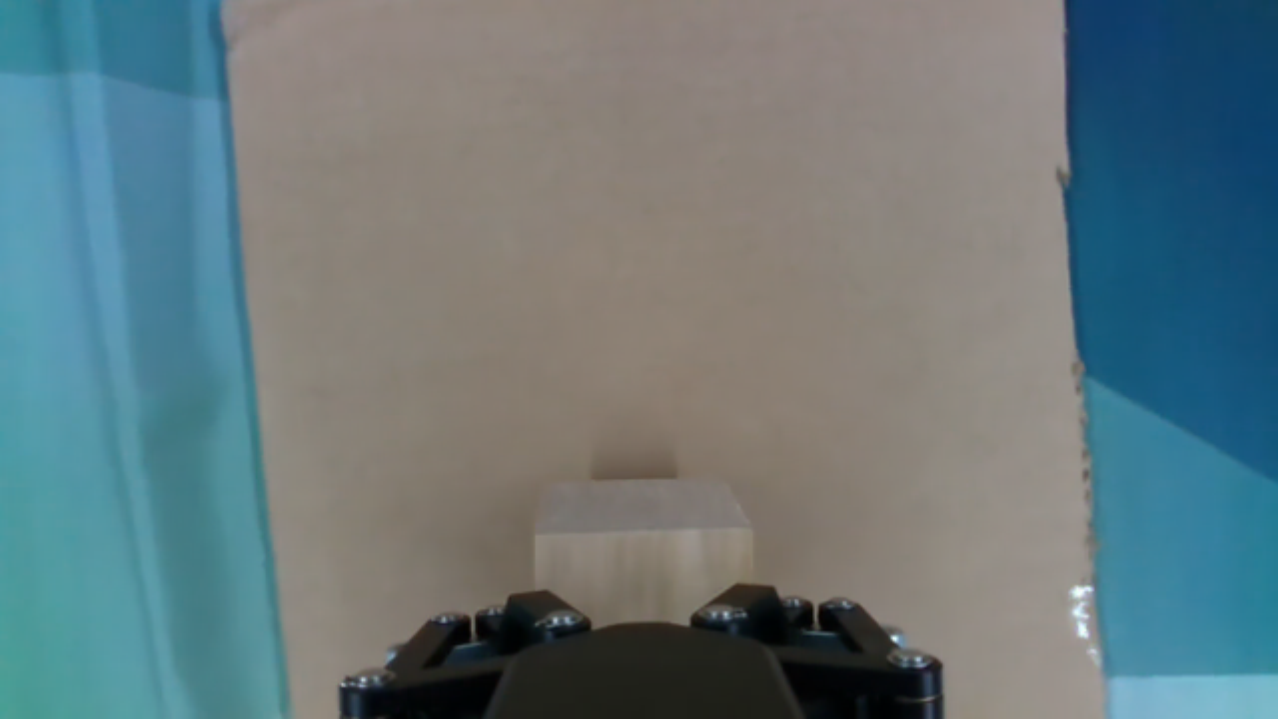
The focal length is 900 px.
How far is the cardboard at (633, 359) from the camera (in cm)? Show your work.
True size ≈ 28.1 cm
Endpoints: (256, 359), (1071, 359)
Apparent size = 1071 − 256 = 815 px
Depth = focal length × true size / apparent size = 900 × 28.1 / 815 = 31.0 cm
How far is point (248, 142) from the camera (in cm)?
30.1
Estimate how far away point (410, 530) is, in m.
0.307
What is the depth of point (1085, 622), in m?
0.325
